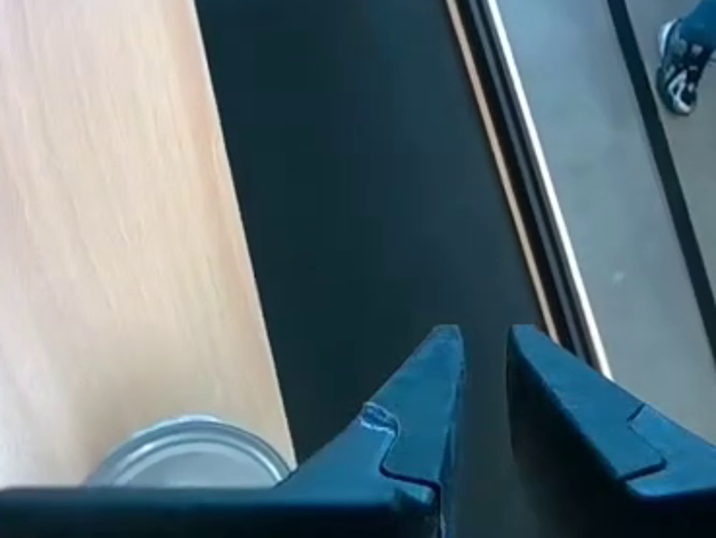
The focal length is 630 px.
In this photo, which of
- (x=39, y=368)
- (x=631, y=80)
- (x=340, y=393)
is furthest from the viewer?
(x=631, y=80)

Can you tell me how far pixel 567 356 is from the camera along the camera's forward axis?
8.7cm

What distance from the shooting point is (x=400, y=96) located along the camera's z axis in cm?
50.6

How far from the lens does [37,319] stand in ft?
0.889

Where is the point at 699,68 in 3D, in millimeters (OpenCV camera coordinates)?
(989, -581, 1695)

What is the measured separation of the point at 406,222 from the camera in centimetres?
49.0

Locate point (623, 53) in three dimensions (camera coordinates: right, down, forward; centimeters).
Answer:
(76.3, -62.0, 170.9)

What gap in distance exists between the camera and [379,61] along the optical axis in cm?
50.5

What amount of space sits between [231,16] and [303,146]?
109 millimetres

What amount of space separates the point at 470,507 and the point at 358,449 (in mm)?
444

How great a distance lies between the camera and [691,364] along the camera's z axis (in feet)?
5.195

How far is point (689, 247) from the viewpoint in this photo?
5.425ft

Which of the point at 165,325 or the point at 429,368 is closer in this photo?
the point at 429,368

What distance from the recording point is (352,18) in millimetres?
504

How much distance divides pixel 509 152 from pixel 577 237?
3.593 feet

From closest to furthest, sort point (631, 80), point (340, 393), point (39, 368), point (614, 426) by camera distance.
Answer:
point (614, 426)
point (39, 368)
point (340, 393)
point (631, 80)

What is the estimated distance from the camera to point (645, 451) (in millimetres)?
60

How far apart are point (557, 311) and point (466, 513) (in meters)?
0.177

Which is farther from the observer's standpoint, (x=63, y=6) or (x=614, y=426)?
(x=63, y=6)

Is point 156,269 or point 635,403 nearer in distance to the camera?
point 635,403

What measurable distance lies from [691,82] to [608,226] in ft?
1.800

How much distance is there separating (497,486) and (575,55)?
4.823 ft

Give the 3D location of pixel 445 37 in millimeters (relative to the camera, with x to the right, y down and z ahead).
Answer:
(75, -198, 529)
